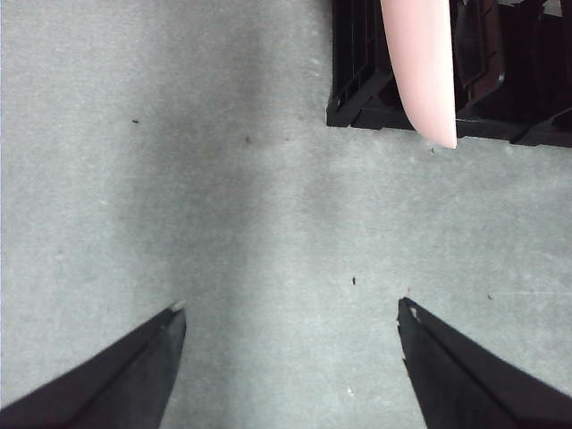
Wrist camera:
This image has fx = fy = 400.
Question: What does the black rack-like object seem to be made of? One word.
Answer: Plastic

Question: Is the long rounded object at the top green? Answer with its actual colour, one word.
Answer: Pink

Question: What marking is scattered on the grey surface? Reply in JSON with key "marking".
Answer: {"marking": "small dark specks"}

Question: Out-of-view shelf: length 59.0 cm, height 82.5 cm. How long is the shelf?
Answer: The shelf is 59.0 cm long.

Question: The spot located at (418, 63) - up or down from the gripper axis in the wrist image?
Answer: up

